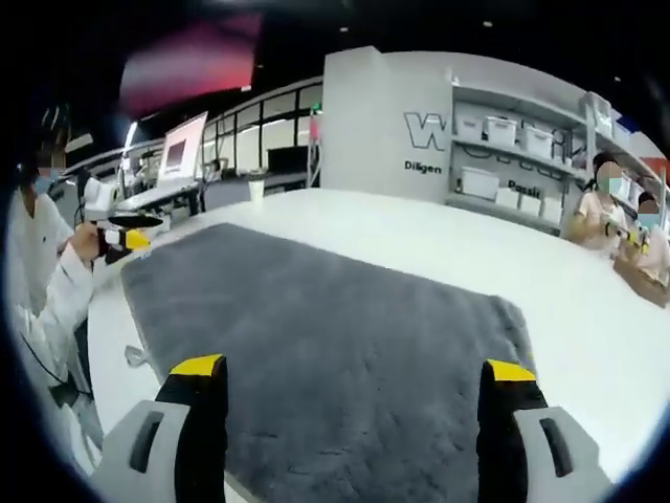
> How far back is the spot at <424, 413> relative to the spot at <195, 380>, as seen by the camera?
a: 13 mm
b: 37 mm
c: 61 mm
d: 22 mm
c: 61 mm
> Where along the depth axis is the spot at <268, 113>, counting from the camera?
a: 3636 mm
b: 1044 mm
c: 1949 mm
a: 3636 mm
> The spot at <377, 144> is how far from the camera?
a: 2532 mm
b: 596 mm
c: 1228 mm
a: 2532 mm
